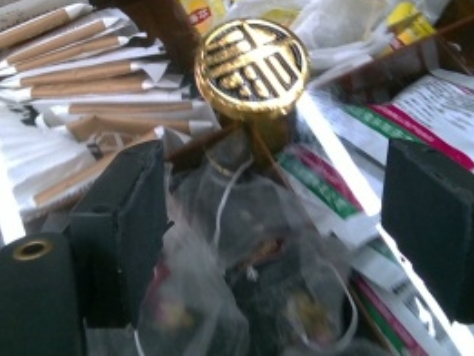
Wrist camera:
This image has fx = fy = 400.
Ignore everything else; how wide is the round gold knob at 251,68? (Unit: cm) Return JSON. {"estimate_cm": 3.1}
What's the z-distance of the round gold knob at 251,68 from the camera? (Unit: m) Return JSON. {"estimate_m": 0.110}
